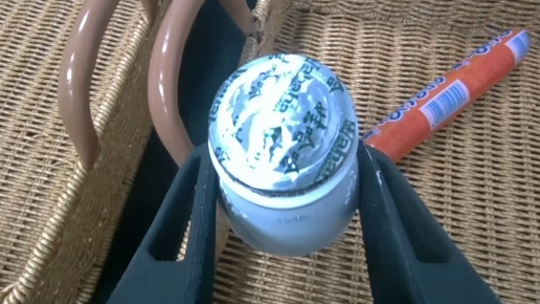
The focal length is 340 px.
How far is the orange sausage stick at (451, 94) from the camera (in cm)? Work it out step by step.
Physical span ≈ 2.8 cm
Edge pixels: (439, 78), (463, 108)
Span in the image = √((463 - 439)² + (108 - 78)²) = 38 px
Depth = focal length · physical span / span in the image = 340 · 2.8 / 38 = 25.1 cm
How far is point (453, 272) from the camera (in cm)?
7.2
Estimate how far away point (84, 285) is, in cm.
22.4
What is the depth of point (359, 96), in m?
0.28
